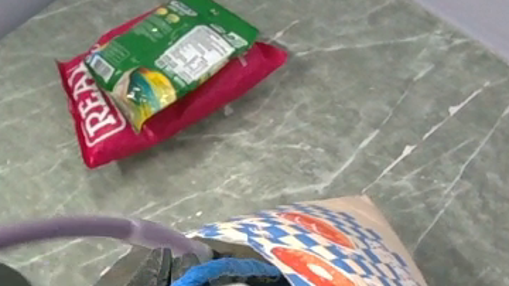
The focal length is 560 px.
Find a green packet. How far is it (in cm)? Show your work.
Pixel: (154, 63)
Edges: (109, 93), (226, 9)
Size in pixels = √((226 - 109)² + (93 - 9)²) = 144 px
Real size ≈ 16.7 cm
Distance from the camera = focal length · real size / size in pixels = 560 · 16.7 / 144 = 64.9 cm
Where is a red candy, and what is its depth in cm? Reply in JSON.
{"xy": [108, 140], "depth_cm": 60.2}
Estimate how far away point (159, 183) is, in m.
0.634
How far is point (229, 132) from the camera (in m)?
0.648
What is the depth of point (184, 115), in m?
0.614
